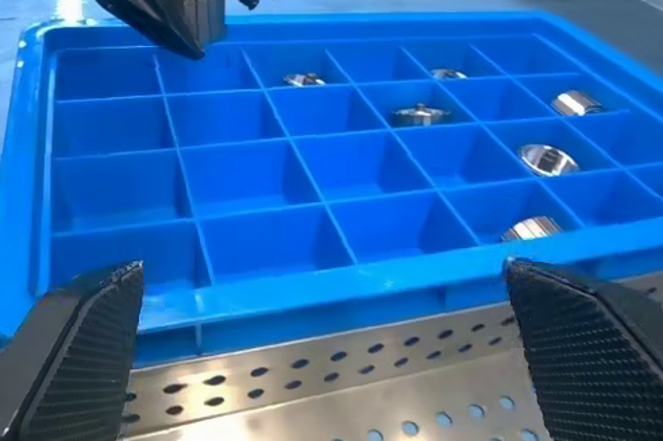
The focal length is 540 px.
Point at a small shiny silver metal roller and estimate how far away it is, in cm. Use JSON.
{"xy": [538, 225], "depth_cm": 25.8}
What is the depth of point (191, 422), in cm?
20.0
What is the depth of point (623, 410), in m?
0.071
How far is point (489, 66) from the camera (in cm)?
37.8
